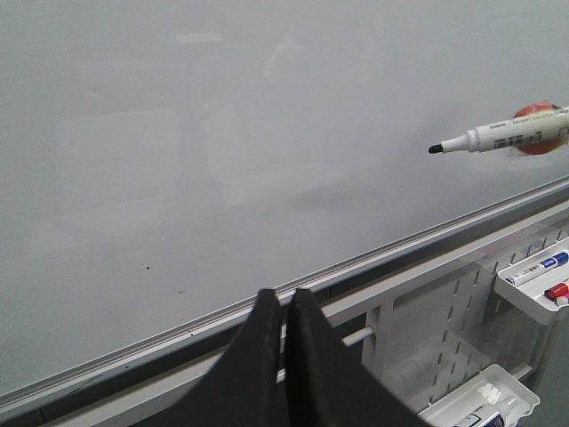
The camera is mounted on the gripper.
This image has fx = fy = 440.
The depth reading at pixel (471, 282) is 57.2 centimetres.
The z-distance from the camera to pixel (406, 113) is 37.3 centimetres.
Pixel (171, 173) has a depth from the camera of 27.9 centimetres.
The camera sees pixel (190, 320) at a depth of 33.4 centimetres.
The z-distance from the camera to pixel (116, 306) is 29.5 centimetres.
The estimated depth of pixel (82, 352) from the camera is 29.6 centimetres.
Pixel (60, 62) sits 22.5 centimetres from the camera.
